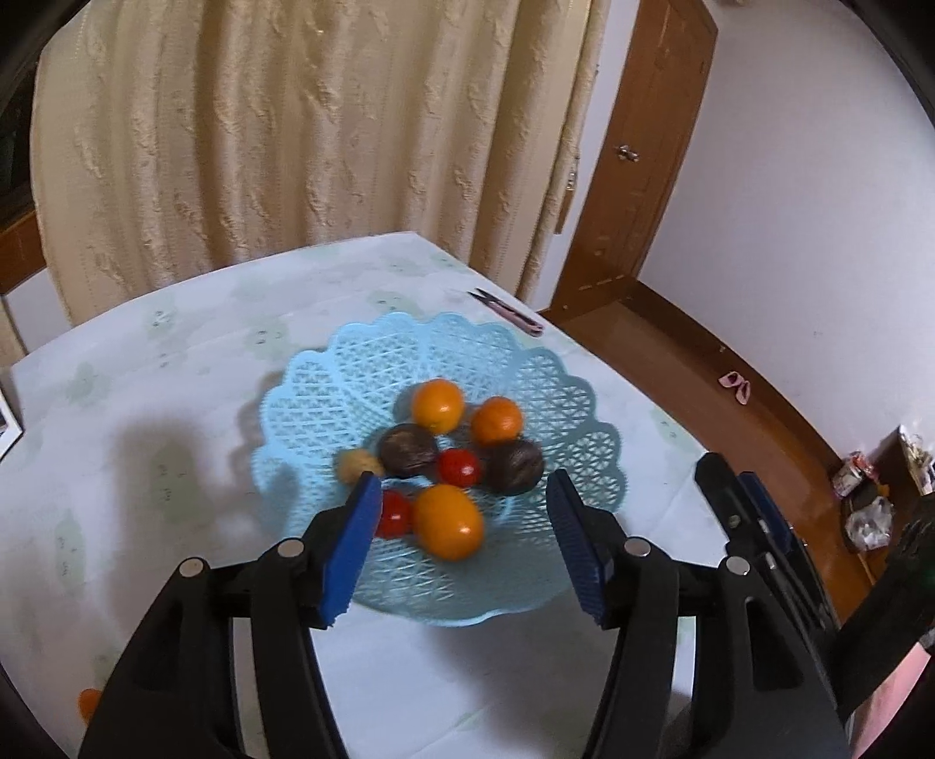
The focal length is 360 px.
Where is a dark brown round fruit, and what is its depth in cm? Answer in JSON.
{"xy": [407, 449], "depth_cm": 21.3}
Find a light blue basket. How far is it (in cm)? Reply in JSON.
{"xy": [339, 396], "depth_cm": 23.6}
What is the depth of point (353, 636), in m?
0.149
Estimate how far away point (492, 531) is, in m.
0.208
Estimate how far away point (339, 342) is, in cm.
23.6
